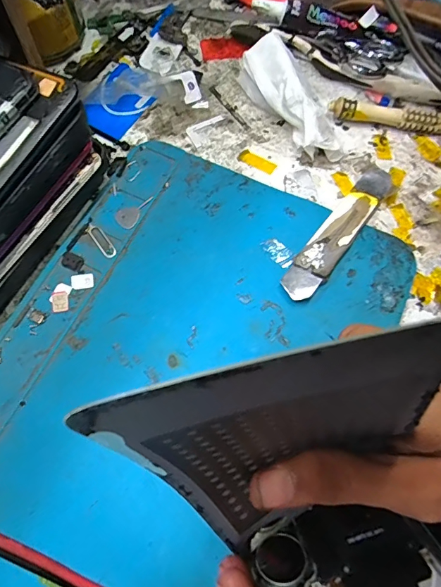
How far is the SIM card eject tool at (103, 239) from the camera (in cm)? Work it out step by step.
Edge pixels: (89, 224), (113, 257)
True size across the view ~ 2.5 cm
Size in the image = sqrt((113 - 89)**2 + (257 - 224)**2) = 41 px
Focal length ~ 420 px
Depth = focal length * true size / size in the image = 420 * 2.5 / 41 = 25.6 cm
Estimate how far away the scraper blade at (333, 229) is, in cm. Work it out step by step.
Edge pixels: (389, 174), (288, 296)
True size across the view ~ 9.8 cm
Size in the image = sqrt((389 - 288)**2 + (296 - 174)**2) = 158 px
Depth = focal length * true size / size in the image = 420 * 9.8 / 158 = 26.1 cm
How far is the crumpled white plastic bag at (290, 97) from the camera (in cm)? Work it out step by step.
Edge pixels: (257, 41), (334, 162)
True size across the view ~ 9.8 cm
Size in the image = sqrt((334 - 257)**2 + (162 - 41)**2) = 143 px
Depth = focal length * true size / size in the image = 420 * 9.8 / 143 = 28.8 cm
